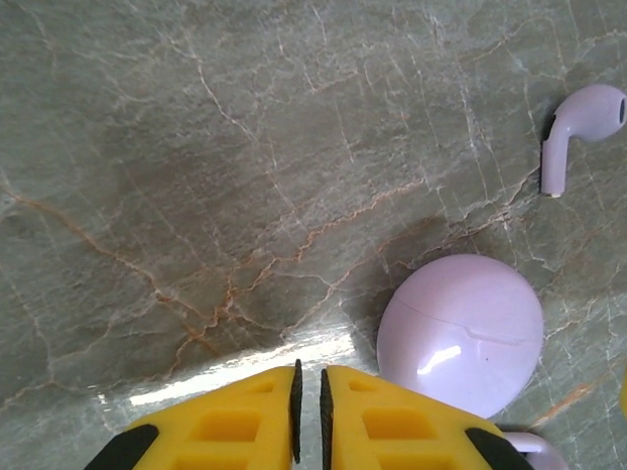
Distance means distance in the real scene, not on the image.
The distance of the spot at (349, 372) from the spot at (183, 458) is about 3.6cm.
Looking through the camera, the spot at (534, 256) is about 13.1cm away.
Looking at the spot at (47, 79) and the spot at (183, 458), the one further back is the spot at (47, 79).
In this image, the depth of the spot at (478, 238) is roughly 12.2cm.
Looking at the spot at (175, 68) and the spot at (511, 44), the one further back is the spot at (511, 44).
The photo places the spot at (349, 372) at a depth of 8.1cm.
The estimated distance from the spot at (175, 68) to the spot at (478, 238) is 9.6cm.
